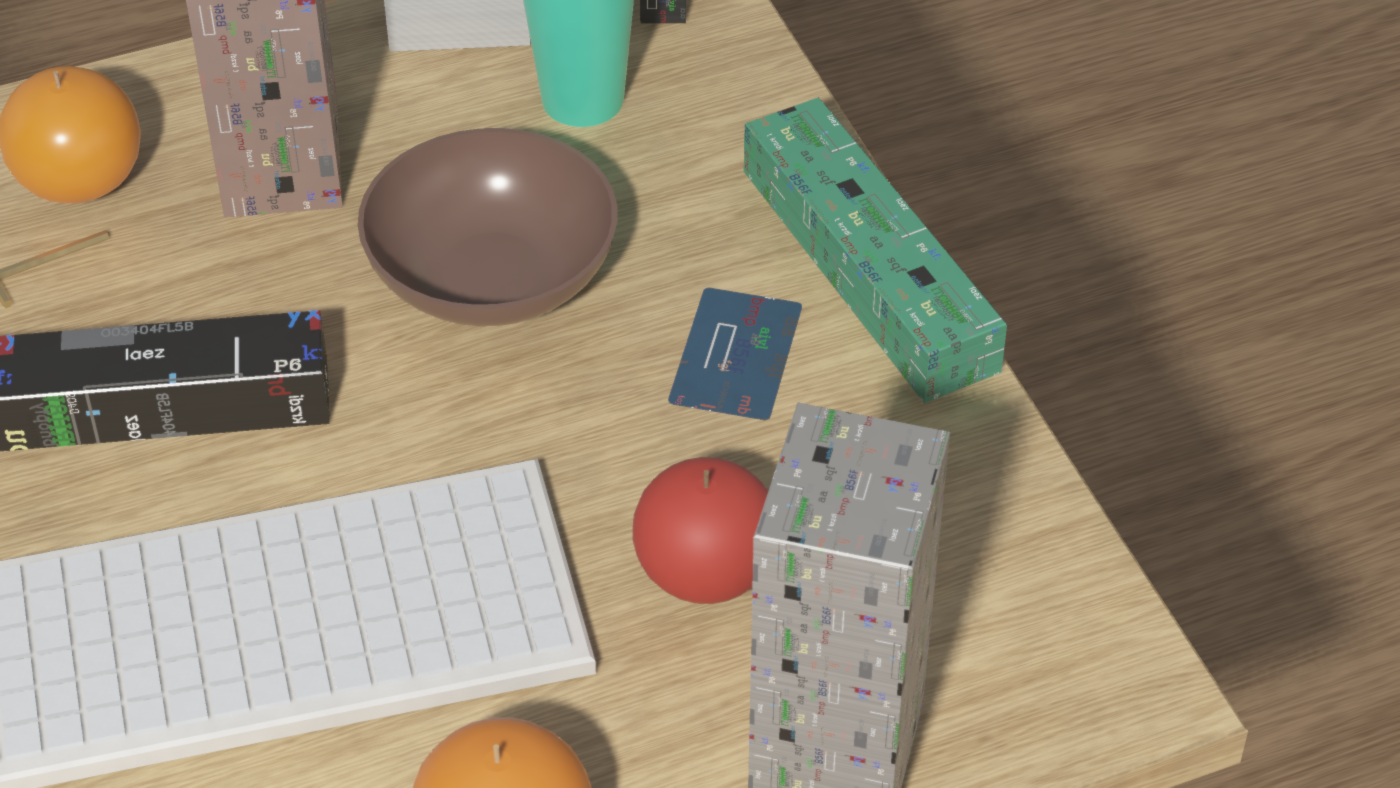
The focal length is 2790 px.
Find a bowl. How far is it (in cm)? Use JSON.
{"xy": [488, 225], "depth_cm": 152.0}
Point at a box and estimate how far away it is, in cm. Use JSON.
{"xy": [874, 250], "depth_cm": 146.0}
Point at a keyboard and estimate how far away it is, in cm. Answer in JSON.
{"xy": [282, 624], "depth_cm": 132.0}
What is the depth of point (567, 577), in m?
1.34
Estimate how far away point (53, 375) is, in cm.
139.7
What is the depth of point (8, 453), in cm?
141.5
